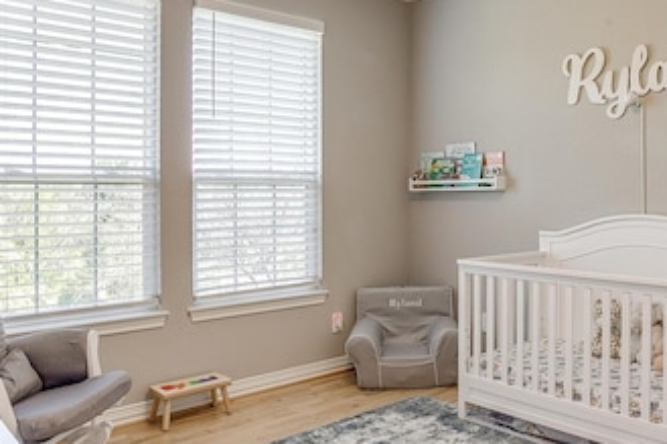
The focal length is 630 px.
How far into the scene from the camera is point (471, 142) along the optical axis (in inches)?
158

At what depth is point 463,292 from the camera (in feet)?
10.2

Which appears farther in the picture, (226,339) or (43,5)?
(226,339)

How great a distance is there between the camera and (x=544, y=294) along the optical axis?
3069 millimetres

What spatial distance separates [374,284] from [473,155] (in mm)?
1136

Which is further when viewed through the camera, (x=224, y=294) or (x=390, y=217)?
(x=390, y=217)

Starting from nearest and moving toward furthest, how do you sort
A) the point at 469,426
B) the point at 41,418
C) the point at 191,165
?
the point at 41,418 → the point at 469,426 → the point at 191,165

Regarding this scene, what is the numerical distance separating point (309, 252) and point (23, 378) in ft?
5.87

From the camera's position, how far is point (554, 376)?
107 inches

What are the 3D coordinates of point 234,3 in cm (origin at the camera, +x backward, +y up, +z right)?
(-370, 125, -54)

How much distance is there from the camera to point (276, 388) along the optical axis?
3918mm

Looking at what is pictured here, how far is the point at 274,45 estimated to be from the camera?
3.90 m

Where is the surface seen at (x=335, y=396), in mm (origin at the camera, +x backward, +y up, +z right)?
(-3715, -1002, 33)

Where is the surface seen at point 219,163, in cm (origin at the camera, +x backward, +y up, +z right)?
(-373, 34, -61)

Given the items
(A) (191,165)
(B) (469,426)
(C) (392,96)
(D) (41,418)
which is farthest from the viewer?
(C) (392,96)

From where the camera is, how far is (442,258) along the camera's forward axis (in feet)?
14.0

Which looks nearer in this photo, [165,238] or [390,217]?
[165,238]

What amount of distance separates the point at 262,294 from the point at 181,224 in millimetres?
655

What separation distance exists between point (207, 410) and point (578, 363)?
1.99m

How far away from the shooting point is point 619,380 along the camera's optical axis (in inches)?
102

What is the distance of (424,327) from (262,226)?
1.21 meters

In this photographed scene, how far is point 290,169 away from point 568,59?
1.80 meters

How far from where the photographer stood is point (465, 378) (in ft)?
10.3
